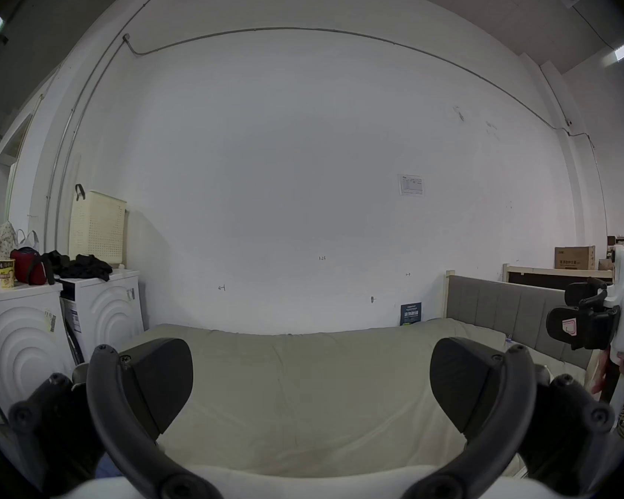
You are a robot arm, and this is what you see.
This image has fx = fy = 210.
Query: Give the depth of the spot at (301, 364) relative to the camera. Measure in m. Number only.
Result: 0.87
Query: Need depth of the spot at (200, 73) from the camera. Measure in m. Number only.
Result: 1.23
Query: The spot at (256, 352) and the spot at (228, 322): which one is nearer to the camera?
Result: spot at (256, 352)
